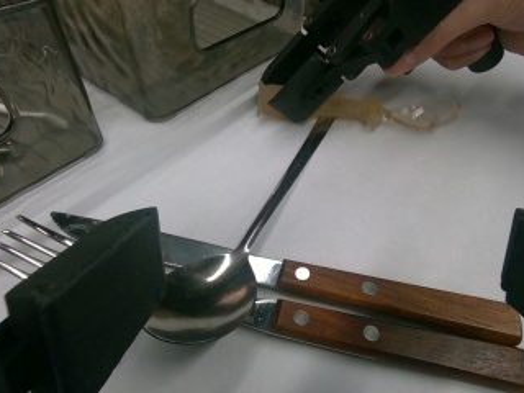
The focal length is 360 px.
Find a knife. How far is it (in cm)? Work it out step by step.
Pixel: (488, 364)
Endpoints: (387, 363), (395, 324)
Size in pixels = sqrt((395 - 387)^2 + (363 - 324)^2) = 40 px
Physical size ≈ 1.4 cm
Depth = focal length * physical size / size in pixels = 360 * 1.4 / 40 = 12.6 cm
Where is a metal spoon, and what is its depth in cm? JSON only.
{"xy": [207, 305], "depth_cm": 11.7}
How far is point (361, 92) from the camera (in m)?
0.256
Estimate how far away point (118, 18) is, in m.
0.168
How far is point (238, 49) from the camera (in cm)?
23.0
